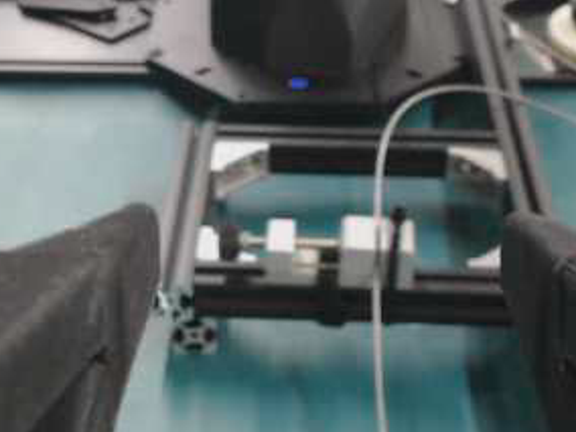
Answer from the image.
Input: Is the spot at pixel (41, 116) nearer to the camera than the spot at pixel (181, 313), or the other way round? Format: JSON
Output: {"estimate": "spot at pixel (181, 313)"}
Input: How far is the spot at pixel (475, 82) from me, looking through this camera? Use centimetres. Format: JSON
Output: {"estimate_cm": 78}
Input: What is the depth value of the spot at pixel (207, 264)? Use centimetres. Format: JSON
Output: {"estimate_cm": 58}
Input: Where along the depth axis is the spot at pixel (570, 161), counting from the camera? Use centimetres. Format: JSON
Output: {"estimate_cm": 74}
